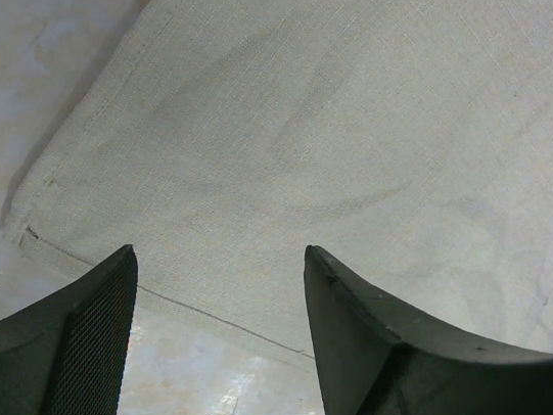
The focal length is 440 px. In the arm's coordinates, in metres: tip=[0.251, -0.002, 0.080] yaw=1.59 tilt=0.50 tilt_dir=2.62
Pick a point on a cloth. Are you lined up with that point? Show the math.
Cloth: pixel (362, 105)
Where the gripper would land: (182, 182)
Gap right in the picture ≈ 0.089 m
Gap up in the picture ≈ 0.031 m
Picture right, in the arm's axes = (cos(yaw), sin(yaw)) = (cos(1.59), sin(1.59)) = (-0.019, 1.000)
Picture up, in the arm's axes = (-sin(yaw), cos(yaw)) = (-1.000, -0.019)
Move = gap right × picture right + gap up × picture up = 0.089 × (-0.019, 1.000) + 0.031 × (-1.000, -0.019) = (-0.033, 0.088) m
New position = tip + move = (0.251, -0.002) + (-0.033, 0.088) = (0.218, 0.086) m
Distance to move = √((-0.033)² + 0.088²) = 0.094 m
Lined up (within 0.02 m)? 0.094 ≥ 0.02, so no
